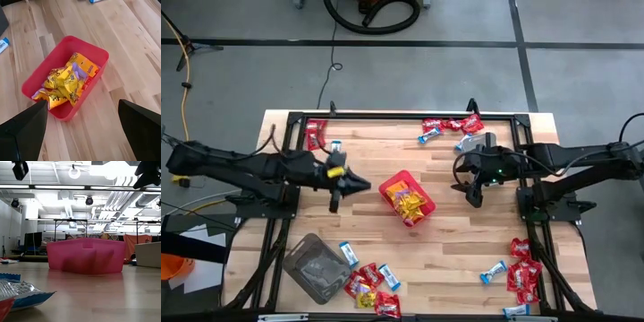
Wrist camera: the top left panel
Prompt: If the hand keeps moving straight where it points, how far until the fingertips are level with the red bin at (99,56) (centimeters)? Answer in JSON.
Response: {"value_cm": 25.6}

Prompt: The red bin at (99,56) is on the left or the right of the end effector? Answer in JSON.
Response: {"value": "right"}

